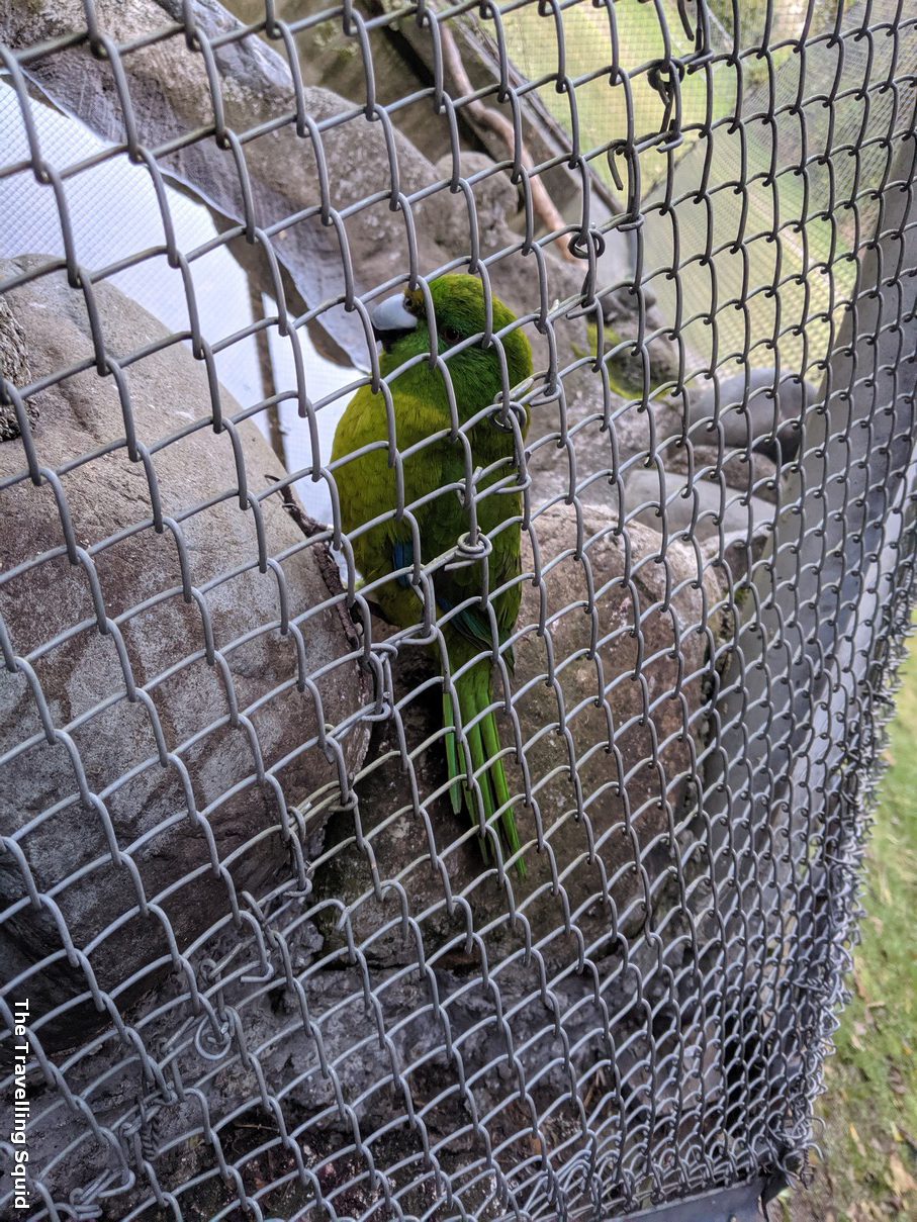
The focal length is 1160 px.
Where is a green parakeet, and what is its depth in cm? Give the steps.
Location: (444, 509)
Opposite edges: (420, 290), (483, 847)
Span in the image = sqrt((483 - 420)**2 + (847 - 290)**2) = 561 px
Physical span ~ 20.9 cm
Depth = focal length * physical span / span in the image = 1160 * 20.9 / 561 = 43.2 cm
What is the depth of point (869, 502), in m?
0.458
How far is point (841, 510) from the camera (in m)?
0.445
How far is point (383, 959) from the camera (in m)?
0.435
